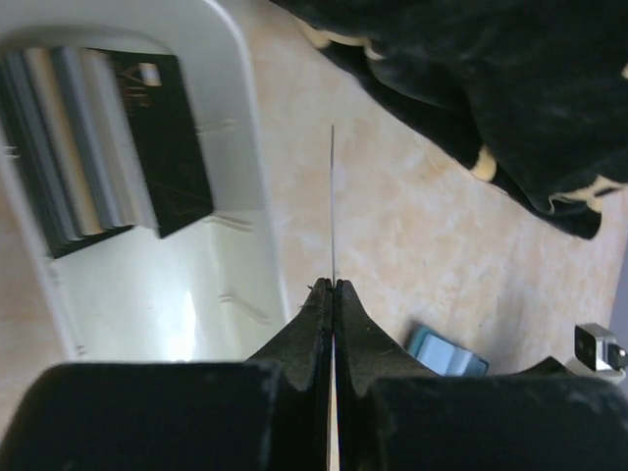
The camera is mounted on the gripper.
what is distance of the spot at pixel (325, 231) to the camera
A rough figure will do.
Approx. 33 cm

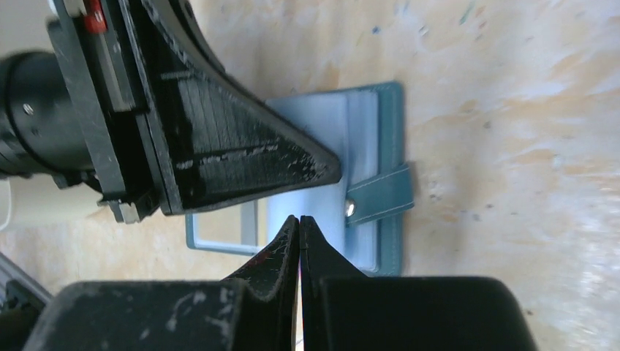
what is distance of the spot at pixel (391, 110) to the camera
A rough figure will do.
Approx. 17 cm

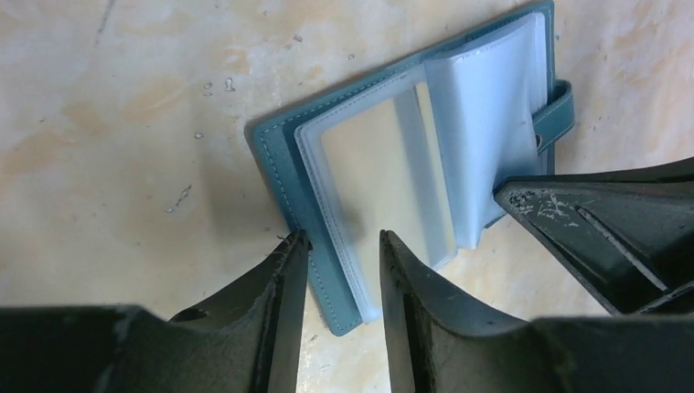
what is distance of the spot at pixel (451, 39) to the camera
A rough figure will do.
Approx. 17 cm

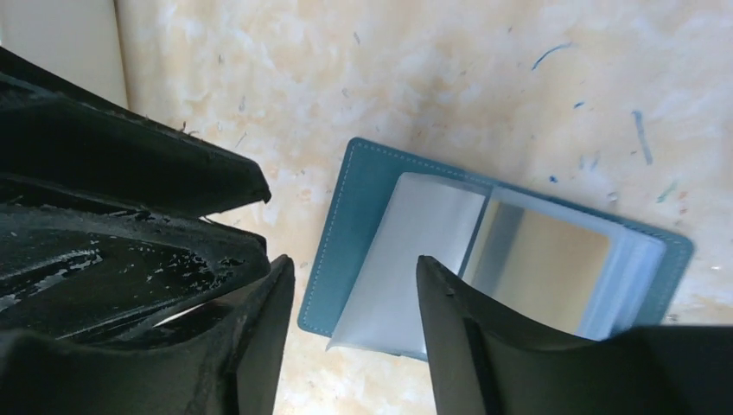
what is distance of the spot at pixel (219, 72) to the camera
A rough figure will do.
Approx. 26 cm

